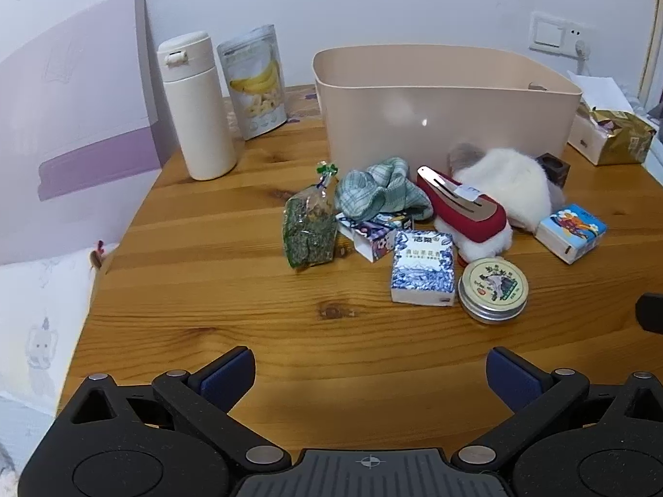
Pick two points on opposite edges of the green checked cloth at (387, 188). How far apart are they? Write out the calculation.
Real size ≈ 7.5 cm
Edge pixels: (336, 190), (420, 188)
Apparent size = √((420 - 336)² + (190 - 188)²) = 84 px
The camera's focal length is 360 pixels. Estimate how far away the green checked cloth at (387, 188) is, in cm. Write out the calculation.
Distance from the camera = focal length · real size / apparent size = 360 · 7.5 / 84 = 32.1 cm
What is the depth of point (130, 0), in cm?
41.5
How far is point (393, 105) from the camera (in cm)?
29.6
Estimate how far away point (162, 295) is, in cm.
28.1
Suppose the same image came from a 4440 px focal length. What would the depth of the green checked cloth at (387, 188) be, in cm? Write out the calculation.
Distance from the camera = focal length · real size / apparent size = 4440 · 7.5 / 84 = 396.4 cm
